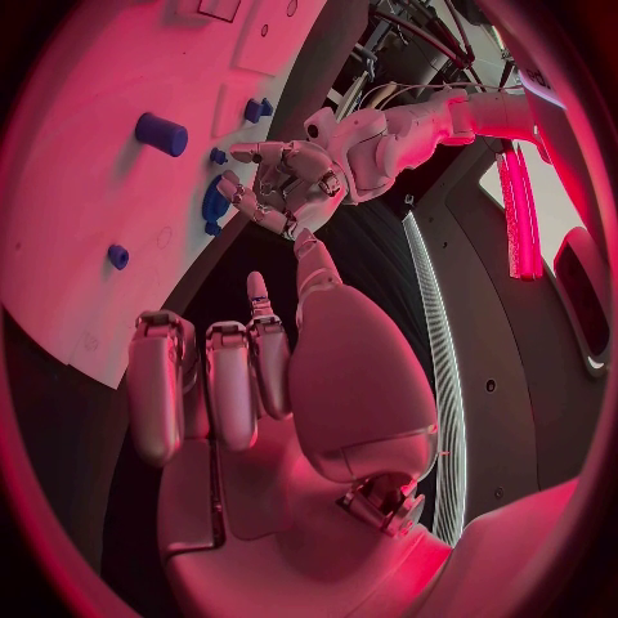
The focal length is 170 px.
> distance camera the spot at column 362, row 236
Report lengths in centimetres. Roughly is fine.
162 centimetres
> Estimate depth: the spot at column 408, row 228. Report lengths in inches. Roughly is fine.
103 inches
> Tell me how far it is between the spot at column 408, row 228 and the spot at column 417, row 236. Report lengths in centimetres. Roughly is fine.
33 centimetres
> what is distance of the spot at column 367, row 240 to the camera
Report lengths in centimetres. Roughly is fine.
164 centimetres
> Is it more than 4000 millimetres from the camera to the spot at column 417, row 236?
no
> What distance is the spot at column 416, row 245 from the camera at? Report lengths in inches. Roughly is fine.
93 inches
